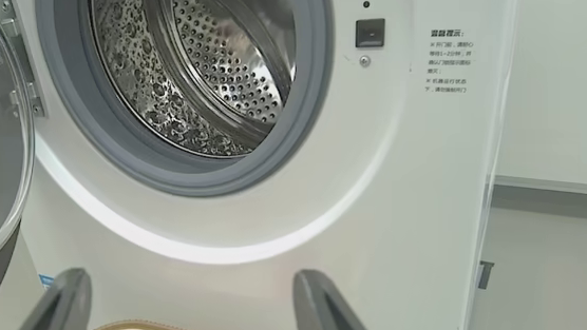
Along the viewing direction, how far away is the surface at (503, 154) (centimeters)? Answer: 111.5 centimeters.
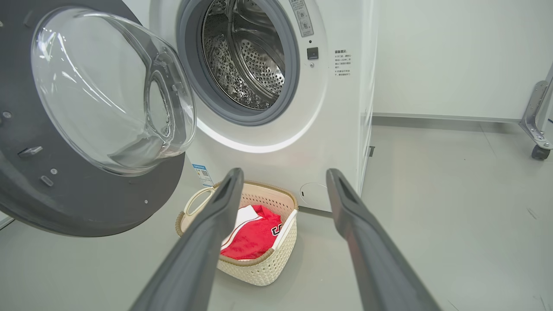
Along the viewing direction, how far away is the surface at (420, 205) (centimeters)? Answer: 65.6 centimeters.
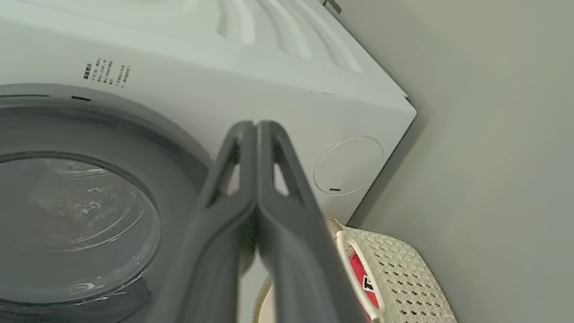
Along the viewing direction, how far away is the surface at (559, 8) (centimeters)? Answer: 55.7 centimeters.
